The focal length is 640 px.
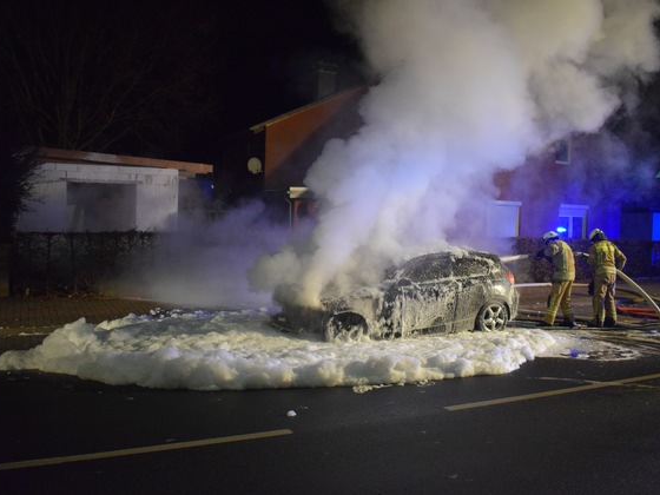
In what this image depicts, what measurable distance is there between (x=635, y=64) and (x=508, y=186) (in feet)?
36.0

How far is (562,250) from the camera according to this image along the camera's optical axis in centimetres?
1121

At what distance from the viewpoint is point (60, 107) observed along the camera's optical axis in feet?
79.1

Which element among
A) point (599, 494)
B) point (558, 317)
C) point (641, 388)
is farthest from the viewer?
point (558, 317)

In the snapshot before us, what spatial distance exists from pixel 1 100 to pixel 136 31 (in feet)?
17.6

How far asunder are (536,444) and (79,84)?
76.2 ft

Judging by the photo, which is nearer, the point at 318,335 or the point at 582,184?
the point at 318,335

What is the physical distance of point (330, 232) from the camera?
943cm

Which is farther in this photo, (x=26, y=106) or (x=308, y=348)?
(x=26, y=106)

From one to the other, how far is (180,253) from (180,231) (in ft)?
3.08

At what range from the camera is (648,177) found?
77.8 ft

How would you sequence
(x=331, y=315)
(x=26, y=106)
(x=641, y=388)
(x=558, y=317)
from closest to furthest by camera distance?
1. (x=641, y=388)
2. (x=331, y=315)
3. (x=558, y=317)
4. (x=26, y=106)

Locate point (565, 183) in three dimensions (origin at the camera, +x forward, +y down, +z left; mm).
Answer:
(23780, -2396, -8771)

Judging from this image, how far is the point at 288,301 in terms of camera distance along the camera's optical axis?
29.4 feet

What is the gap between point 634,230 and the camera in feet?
81.7

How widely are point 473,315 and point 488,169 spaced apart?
3186mm

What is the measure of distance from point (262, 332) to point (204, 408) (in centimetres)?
284

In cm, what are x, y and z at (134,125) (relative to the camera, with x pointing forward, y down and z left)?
(2507, -477, 763)

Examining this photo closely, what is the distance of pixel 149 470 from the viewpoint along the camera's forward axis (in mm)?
4490

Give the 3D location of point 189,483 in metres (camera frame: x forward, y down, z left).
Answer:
(4.28, 1.58, 0.94)

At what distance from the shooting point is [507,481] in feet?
14.3

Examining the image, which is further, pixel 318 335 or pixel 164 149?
pixel 164 149

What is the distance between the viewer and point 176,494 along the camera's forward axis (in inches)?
162
